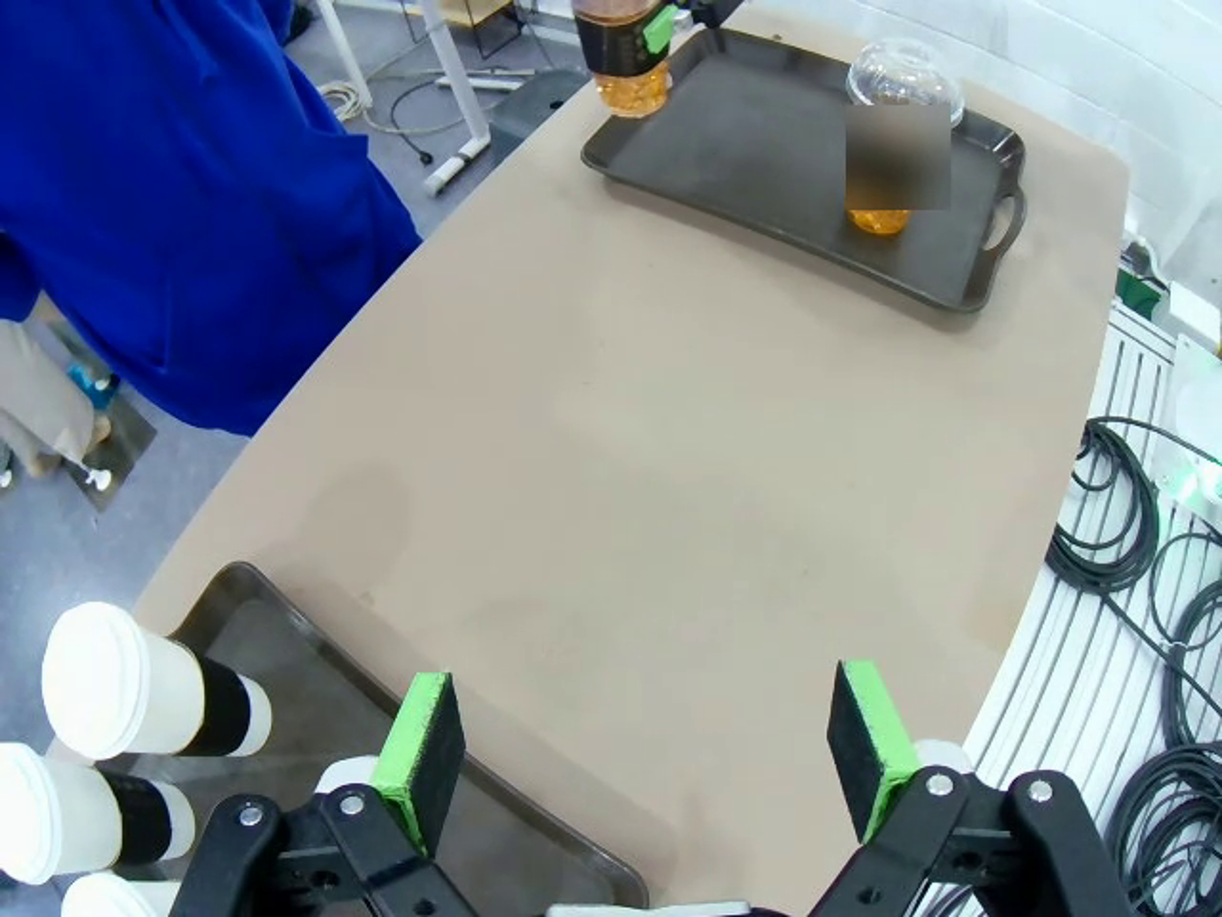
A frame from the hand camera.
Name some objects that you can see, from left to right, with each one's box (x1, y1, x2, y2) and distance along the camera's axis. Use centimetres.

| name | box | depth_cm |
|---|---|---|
| white paper cup | [42, 602, 271, 760] | 29.2 |
| dark gray tray | [111, 564, 647, 917] | 39.6 |
| dark gray tray | [582, 29, 1025, 311] | 63.0 |
| coiled black cable | [1044, 420, 1159, 596] | 56.0 |
| coiled black cable | [1151, 581, 1222, 749] | 47.3 |

